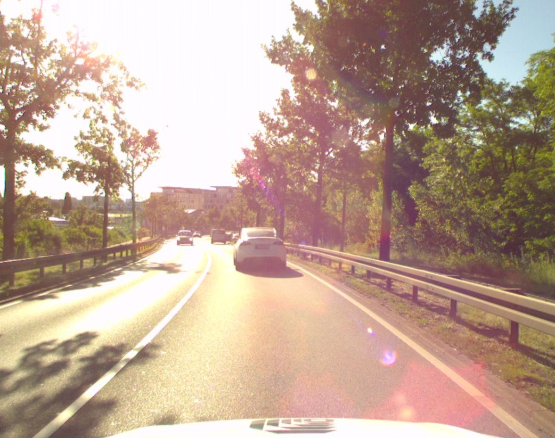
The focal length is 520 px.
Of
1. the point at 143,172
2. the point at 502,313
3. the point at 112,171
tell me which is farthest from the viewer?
the point at 143,172

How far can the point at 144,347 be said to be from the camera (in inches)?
264

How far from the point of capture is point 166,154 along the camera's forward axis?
38.8 meters

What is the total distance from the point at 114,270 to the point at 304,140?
1403 centimetres

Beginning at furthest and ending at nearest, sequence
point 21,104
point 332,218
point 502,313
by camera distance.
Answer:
point 332,218, point 21,104, point 502,313

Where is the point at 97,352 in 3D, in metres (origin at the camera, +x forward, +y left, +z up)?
(6.52, 2.26, -1.66)

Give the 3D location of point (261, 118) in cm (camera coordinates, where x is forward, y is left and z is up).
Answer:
(2654, 82, 507)

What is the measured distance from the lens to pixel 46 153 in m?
13.7

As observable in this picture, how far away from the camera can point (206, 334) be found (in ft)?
24.4

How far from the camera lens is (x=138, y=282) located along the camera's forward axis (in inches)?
600

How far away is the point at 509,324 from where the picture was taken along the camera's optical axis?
6.34m

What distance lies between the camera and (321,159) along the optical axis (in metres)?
27.2

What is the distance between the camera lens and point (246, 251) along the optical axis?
1842cm

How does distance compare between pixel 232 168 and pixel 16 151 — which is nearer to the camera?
pixel 16 151

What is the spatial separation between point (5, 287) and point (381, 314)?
30.4 ft

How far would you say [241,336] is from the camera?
7300 mm

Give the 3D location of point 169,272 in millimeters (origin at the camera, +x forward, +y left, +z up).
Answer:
(18518, 3877, -1907)

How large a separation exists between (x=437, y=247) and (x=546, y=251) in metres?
6.77

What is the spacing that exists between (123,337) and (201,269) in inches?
507

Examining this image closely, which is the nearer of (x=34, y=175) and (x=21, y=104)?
(x=34, y=175)

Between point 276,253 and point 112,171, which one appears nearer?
point 276,253

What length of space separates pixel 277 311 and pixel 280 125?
60.5 feet

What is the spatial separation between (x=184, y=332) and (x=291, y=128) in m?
20.0
